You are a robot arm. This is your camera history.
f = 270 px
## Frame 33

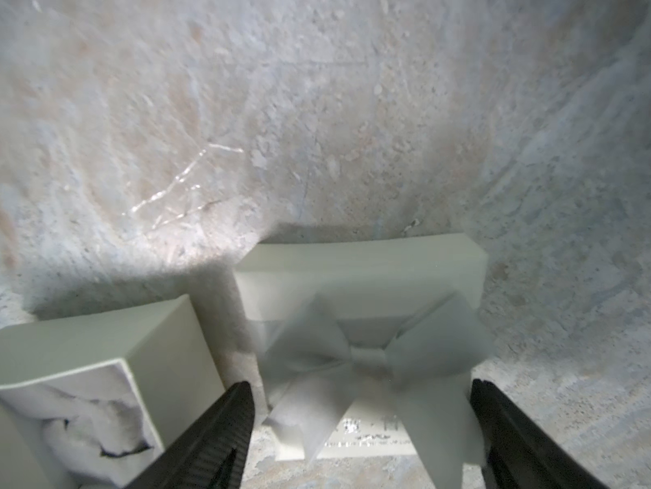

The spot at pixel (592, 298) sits 9.1 centimeters from the camera.
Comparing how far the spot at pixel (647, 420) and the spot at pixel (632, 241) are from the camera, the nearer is the spot at pixel (632, 241).
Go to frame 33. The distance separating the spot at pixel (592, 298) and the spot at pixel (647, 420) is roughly 7.2 centimeters.
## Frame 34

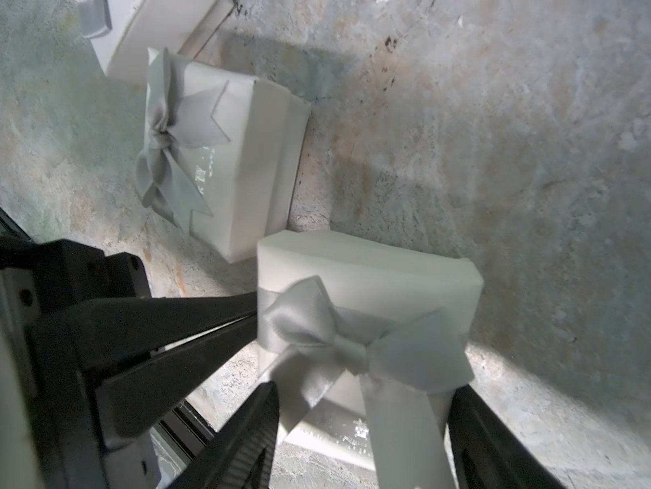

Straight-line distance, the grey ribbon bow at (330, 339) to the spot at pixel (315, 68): 11.7 centimeters.
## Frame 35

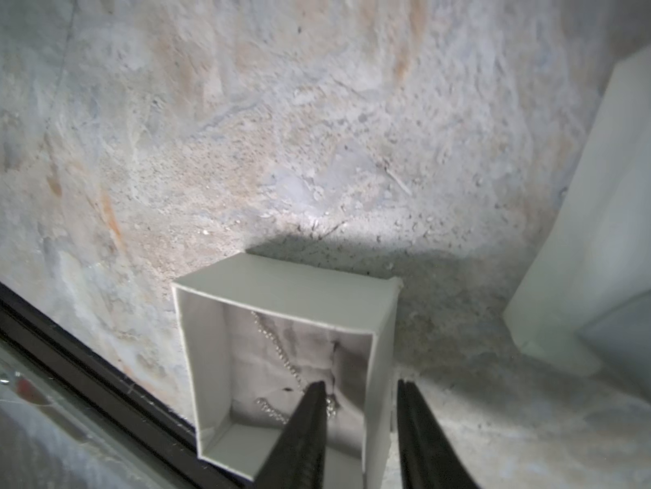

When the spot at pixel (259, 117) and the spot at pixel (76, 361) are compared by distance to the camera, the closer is the spot at pixel (259, 117).
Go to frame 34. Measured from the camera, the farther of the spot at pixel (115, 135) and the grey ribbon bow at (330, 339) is the spot at pixel (115, 135).
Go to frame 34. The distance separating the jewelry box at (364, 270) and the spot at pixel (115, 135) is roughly 24.5 centimeters.
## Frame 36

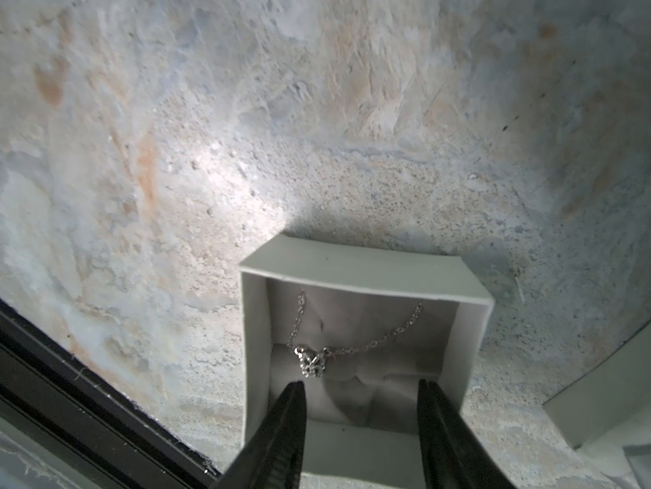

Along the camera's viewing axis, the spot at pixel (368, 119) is 9.5 centimeters out.
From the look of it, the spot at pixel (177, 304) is 13.0 centimeters from the camera.
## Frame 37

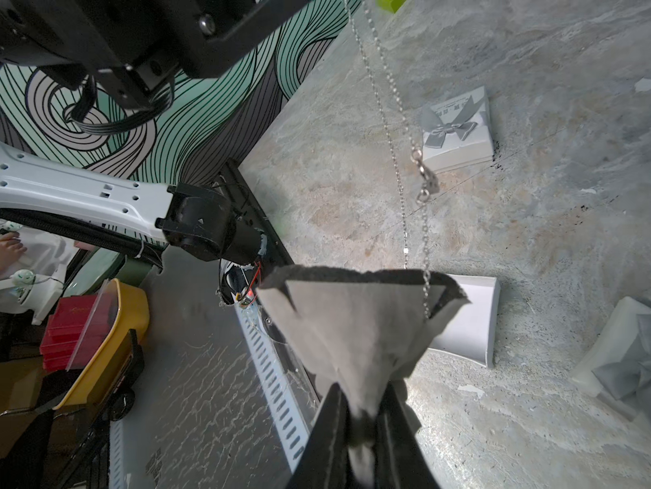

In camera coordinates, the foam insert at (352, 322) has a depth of 8.2 centimeters.
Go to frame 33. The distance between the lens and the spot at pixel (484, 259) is 7.1 centimeters.
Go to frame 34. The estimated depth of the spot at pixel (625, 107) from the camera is 7.7 centimeters.
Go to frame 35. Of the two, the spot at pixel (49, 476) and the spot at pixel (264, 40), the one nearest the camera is the spot at pixel (264, 40).
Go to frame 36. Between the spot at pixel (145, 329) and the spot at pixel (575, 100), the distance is 19.2 centimeters.
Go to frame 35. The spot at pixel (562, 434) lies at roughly 8.8 centimeters from the camera.
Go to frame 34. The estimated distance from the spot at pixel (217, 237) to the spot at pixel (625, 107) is 15.8 centimeters.
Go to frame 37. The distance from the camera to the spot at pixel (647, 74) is 23.2 centimeters.
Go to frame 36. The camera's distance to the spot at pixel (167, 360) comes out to 14.0 centimeters.
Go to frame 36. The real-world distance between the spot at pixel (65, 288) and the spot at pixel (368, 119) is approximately 15.0 centimeters.
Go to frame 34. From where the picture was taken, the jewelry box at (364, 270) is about 8.9 centimeters away.
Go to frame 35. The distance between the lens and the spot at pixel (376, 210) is 9.7 centimeters.
